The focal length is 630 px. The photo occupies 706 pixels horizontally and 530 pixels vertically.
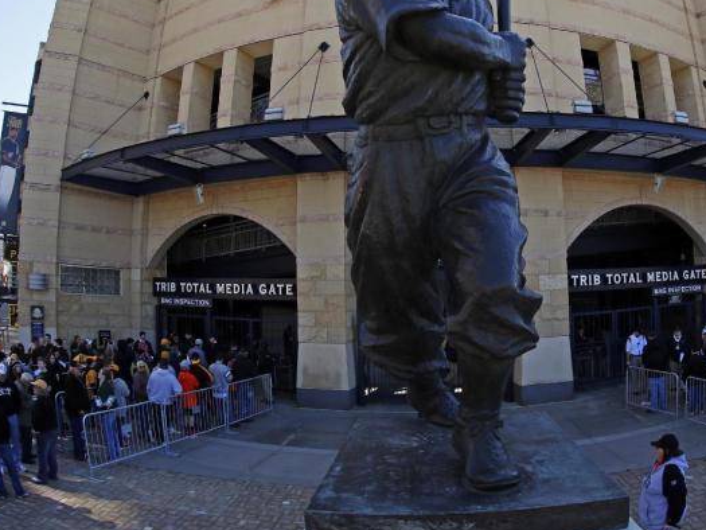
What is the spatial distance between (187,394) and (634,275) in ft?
38.8

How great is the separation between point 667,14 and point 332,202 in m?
12.4

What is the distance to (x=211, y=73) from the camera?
20.1m

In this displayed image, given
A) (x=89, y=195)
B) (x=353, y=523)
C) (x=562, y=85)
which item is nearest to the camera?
(x=353, y=523)

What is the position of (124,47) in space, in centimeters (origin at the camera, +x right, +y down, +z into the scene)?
(-725, -704, 2089)

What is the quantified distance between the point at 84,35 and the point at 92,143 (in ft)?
11.5

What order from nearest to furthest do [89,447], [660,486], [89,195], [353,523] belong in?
1. [353,523]
2. [660,486]
3. [89,447]
4. [89,195]

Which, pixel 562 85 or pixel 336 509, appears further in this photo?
pixel 562 85

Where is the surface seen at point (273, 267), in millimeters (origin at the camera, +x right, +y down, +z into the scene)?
(-2440, 6, 20711)

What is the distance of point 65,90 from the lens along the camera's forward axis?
20.1 meters

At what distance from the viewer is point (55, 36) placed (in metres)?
20.2

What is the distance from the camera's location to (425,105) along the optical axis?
11.2ft

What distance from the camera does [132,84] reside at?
21.0 metres

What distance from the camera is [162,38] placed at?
20.9 meters

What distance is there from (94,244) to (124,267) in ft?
3.56

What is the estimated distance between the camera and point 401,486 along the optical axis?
338cm

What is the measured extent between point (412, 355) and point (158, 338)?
59.5 ft

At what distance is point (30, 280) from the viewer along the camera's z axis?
764 inches

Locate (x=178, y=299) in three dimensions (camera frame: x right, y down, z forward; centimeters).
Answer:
(-512, 95, 1986)

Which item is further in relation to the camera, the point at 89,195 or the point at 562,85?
the point at 89,195

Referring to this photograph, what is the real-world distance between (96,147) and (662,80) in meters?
17.4

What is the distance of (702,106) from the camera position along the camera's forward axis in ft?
60.9
